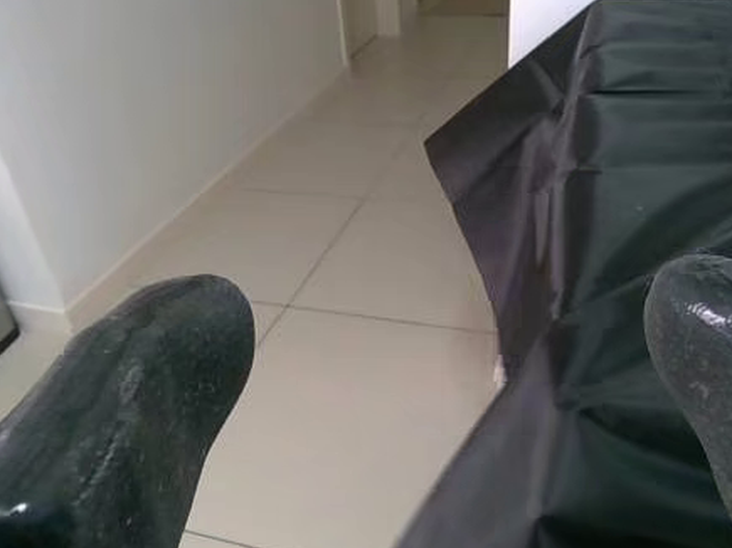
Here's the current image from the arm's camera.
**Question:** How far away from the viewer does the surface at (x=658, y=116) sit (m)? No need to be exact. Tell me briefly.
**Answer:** From the viewpoint of this photo, the surface at (x=658, y=116) is 0.45 m away.

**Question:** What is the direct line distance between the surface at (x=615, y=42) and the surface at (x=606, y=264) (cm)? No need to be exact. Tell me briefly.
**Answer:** The straight-line distance between the surface at (x=615, y=42) and the surface at (x=606, y=264) is 36 cm.

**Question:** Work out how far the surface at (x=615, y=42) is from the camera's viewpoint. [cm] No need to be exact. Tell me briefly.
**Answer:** Relative to the camera, the surface at (x=615, y=42) sits at a depth of 60 cm.

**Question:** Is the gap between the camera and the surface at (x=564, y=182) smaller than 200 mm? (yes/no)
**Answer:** no

